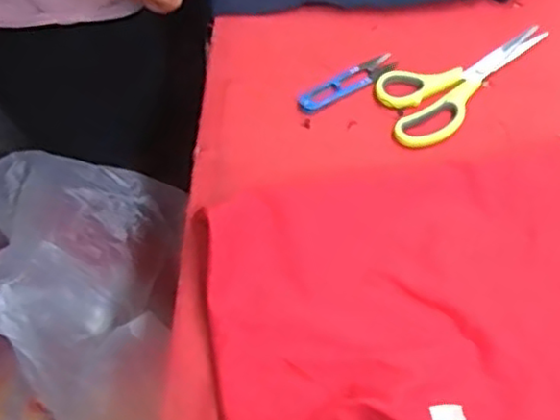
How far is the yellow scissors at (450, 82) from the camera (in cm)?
61.4
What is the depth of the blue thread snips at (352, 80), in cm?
61.1
